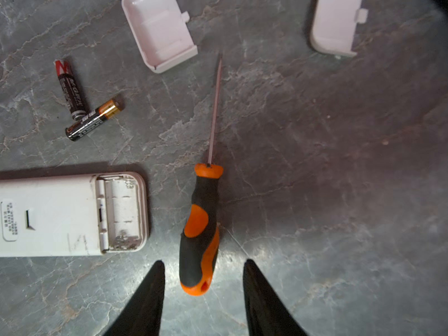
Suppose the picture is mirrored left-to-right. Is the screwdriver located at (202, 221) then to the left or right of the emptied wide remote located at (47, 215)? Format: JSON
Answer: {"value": "left"}
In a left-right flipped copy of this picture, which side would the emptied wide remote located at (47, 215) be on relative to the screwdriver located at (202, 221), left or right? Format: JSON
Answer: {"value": "right"}
